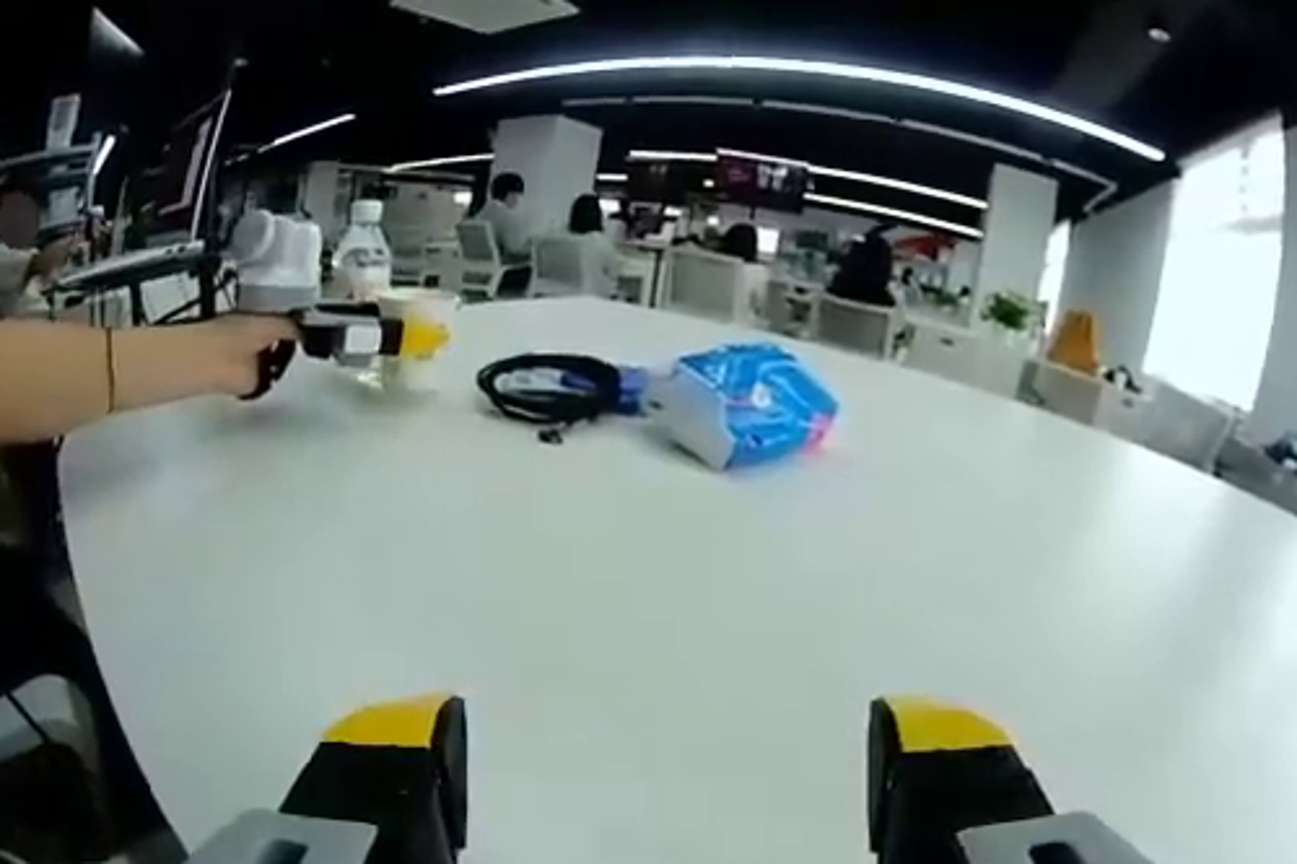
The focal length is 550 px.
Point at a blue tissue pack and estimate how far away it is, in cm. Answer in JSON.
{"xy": [743, 406], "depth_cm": 41.2}
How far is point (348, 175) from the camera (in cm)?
460.9
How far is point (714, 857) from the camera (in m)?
0.132
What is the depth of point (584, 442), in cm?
42.4
